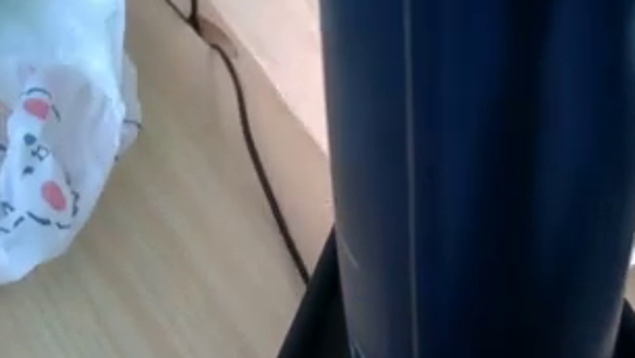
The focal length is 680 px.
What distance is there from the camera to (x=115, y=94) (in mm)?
327

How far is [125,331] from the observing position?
0.28 metres

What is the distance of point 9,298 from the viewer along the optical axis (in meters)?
0.26

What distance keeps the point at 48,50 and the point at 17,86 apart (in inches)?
0.91

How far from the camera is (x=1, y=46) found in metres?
0.35

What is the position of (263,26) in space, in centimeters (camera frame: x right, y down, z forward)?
(-4.3, -12.7, 60.0)

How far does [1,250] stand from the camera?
24.3 centimetres

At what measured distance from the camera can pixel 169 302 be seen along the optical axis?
30.8 cm

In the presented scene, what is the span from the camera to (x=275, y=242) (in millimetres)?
401

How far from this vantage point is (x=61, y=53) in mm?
336

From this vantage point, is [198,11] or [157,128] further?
[198,11]

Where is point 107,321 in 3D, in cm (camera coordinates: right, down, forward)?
(-8.2, 5.7, 27.9)

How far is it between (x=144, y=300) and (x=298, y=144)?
0.25 metres

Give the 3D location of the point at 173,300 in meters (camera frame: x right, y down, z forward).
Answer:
(-0.063, 0.055, 0.311)

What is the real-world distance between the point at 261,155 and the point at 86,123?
176mm

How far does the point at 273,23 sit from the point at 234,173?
210 mm

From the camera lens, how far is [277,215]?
0.43 meters

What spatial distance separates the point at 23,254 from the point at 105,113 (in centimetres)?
9.2

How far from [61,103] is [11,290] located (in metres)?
0.09
